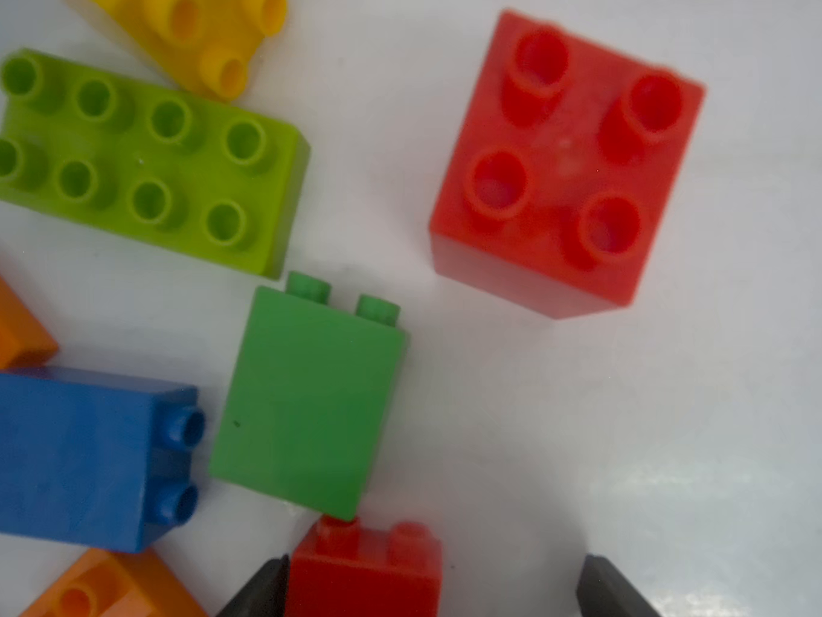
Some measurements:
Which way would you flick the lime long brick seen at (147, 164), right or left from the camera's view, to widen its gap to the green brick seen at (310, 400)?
left
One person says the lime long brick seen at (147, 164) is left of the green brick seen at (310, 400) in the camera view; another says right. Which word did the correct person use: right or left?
left
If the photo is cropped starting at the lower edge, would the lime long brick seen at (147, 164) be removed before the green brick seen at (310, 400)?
no
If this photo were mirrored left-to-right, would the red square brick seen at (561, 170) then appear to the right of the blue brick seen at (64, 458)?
no
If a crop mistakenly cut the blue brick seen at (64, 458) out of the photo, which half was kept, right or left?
right
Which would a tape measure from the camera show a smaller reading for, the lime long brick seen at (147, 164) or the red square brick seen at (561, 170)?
the red square brick
